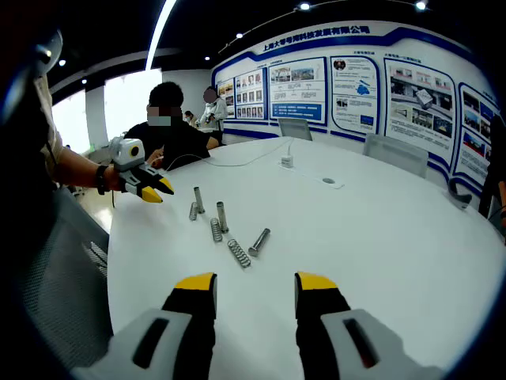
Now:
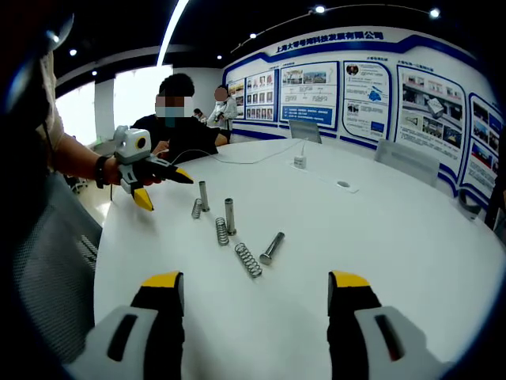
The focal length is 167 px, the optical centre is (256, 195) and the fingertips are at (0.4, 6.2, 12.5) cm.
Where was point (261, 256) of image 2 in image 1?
[249, 249]
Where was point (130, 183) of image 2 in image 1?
[135, 185]
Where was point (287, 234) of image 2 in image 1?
[273, 229]
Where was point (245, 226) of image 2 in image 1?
[236, 223]
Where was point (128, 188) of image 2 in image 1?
[134, 189]
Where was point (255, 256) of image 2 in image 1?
[245, 249]
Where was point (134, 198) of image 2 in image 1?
[142, 196]
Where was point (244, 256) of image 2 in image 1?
[236, 250]
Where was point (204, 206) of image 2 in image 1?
[200, 208]
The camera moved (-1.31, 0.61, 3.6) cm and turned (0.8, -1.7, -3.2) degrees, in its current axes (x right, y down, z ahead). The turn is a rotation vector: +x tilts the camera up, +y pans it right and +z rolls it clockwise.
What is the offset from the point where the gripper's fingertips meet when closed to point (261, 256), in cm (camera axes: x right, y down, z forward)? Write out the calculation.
Same point in image 1: (249, 249)
Lens distortion: small
Corrected for the turn = (249, 249) rotated by (-0.8, 1.7, 3.2) degrees = (251, 251)
Shift in x = 251 - 261 = -10 px
Pixels from centre = 251 - 256 = -5 px
Depth = (focal length * move right - pixels from centre * move ahead) / shift = (167 * (-1.31) - (-5) * 3.6) / (-10) = (-218.77 - (-18)) / (-10) = -200.77 / (-10) = 20.1 cm
Right of the camera: about 0.6 cm
Down from the camera: about 7.7 cm
Offset = (right, down, depth) - fingertips = (0.6, 7.7, 20.1) - (0.4, 6.2, 12.5) = (0.2, 1.5, 7.6) cm
Would closing now pinch that exact spot? no
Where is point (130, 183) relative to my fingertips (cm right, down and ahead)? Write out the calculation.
Same point in image 1: (135, 185)
Lens distortion: too large to triangulate
Depth: about 23.3 cm
Right of the camera: about -22.1 cm
Down from the camera: about -2.1 cm
Offset = (right, down, depth) - fingertips = (-22.1, -2.1, 23.3) - (0.4, 6.2, 12.5) = (-22.5, -8.3, 10.8) cm
Would closing now pinch that exact spot? no
